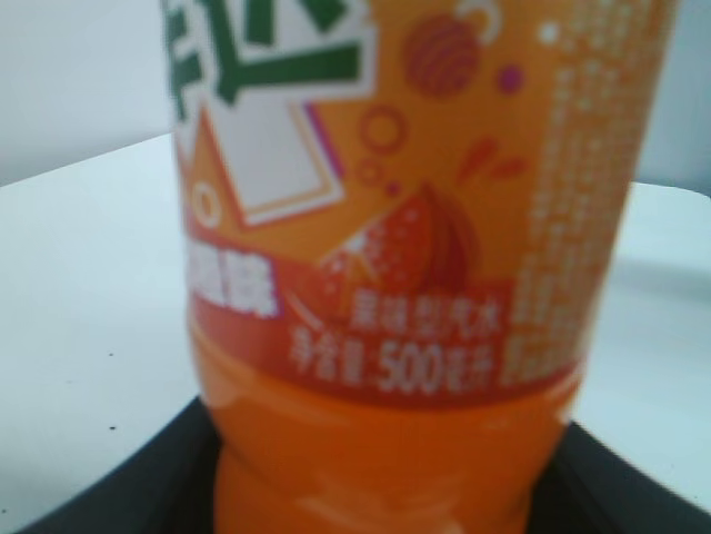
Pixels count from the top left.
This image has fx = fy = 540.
sensor-to-surface at (176, 365) distance = 283 millimeters
farther from lens, the surface at (163, 293) or the surface at (624, 411) = the surface at (163, 293)
straight-line distance the surface at (9, 19) to the surface at (624, 411) = 587 millimeters
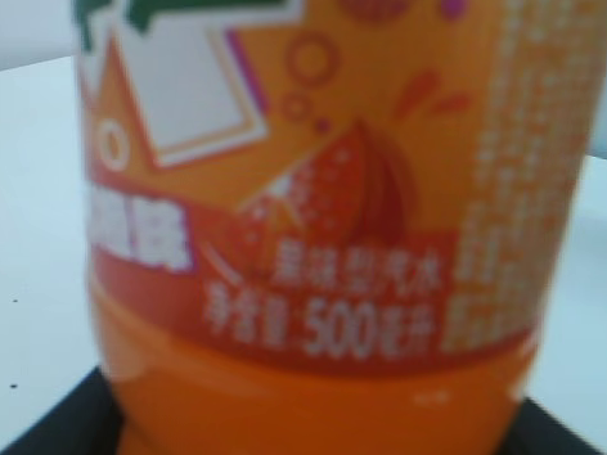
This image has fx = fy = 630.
sensor-to-surface at (575, 422) distance = 276 millimeters
farther from lens, the surface at (49, 346) or the surface at (45, 175) = the surface at (45, 175)
straight-line distance the surface at (45, 175) to the surface at (551, 351) = 311 millimeters
